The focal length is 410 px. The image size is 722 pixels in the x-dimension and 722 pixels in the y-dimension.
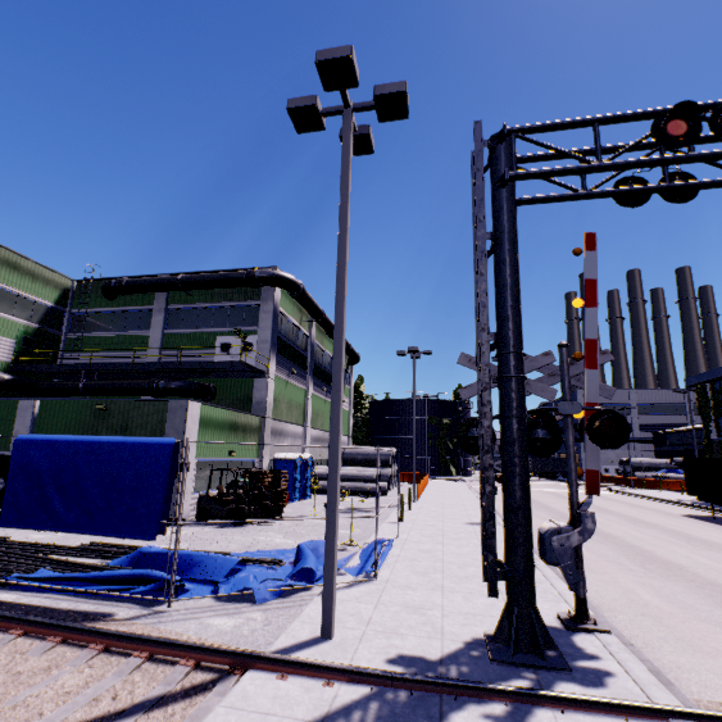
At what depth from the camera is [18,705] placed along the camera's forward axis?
445 centimetres

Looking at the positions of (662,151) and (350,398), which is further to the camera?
(350,398)

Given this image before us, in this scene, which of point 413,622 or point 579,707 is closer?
point 579,707

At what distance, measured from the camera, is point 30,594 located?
8.11 metres

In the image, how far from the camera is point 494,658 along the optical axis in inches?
226

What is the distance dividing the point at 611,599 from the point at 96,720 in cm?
1022

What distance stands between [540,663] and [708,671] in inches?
118

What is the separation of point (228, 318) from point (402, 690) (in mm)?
25432

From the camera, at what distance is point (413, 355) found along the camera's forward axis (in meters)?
28.0

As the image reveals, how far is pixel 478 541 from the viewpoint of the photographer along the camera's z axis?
46.6 ft

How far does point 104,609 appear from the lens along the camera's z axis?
748 centimetres

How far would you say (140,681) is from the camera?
5.06m

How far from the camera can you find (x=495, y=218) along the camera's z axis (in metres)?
7.62

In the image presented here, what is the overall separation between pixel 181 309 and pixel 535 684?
2857 centimetres

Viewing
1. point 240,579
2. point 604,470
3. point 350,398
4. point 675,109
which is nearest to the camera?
point 675,109

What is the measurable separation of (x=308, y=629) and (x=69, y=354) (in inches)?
1207

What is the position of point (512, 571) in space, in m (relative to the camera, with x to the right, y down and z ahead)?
(2.32, 3.24, 6.23)

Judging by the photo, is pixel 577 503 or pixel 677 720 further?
pixel 577 503

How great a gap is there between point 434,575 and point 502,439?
513 centimetres

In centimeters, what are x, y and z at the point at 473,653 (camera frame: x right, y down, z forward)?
(168, 436, 600)

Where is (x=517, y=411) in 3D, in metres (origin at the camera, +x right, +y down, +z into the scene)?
(2.55, 0.83, 6.71)

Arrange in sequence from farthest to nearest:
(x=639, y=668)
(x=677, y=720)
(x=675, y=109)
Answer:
(x=675, y=109)
(x=639, y=668)
(x=677, y=720)

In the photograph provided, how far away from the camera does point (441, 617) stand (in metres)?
7.32
